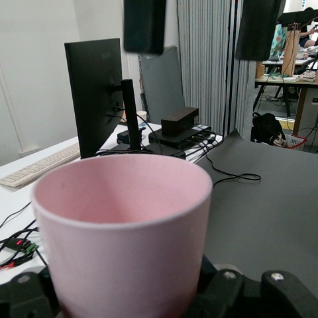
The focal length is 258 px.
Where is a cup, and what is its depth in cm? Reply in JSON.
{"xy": [125, 225], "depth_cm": 7.3}
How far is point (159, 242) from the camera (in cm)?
7.7
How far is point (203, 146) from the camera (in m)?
1.096
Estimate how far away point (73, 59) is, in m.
0.636
